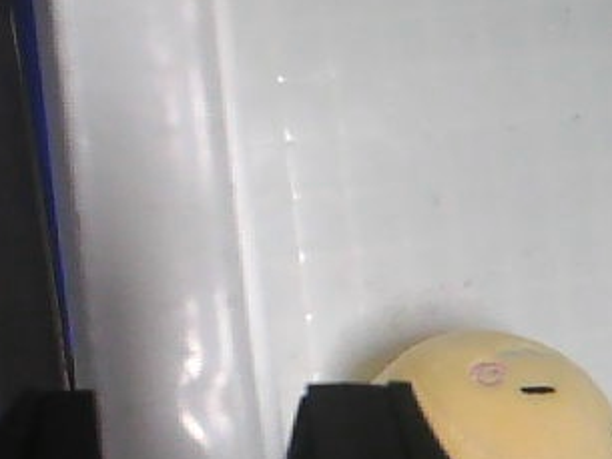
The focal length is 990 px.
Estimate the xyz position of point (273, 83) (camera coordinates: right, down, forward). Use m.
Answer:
(-0.011, -0.047, 0.319)

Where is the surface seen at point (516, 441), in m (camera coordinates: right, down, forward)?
(0.052, 0.053, 0.256)

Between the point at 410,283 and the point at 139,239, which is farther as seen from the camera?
the point at 410,283

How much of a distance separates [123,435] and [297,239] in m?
0.23

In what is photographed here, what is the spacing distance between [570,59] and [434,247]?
0.08 meters

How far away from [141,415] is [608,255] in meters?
0.28

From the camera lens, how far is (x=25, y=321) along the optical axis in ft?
1.18

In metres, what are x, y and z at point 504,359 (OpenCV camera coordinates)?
(0.052, 0.035, 0.273)

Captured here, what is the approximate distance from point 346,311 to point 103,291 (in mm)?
234

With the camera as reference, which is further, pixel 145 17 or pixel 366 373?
pixel 366 373

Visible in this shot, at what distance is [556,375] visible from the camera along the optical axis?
27.2 cm

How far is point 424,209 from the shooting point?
0.33m

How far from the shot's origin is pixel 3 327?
0.36 m

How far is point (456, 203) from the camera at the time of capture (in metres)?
0.33

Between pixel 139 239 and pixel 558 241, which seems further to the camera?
pixel 558 241

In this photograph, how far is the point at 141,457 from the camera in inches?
3.37

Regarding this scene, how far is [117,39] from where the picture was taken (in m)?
0.09

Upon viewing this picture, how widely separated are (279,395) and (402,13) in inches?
5.15

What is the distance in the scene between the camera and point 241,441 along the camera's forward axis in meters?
0.09

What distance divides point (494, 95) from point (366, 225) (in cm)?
6.3

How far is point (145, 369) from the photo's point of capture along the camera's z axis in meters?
0.09
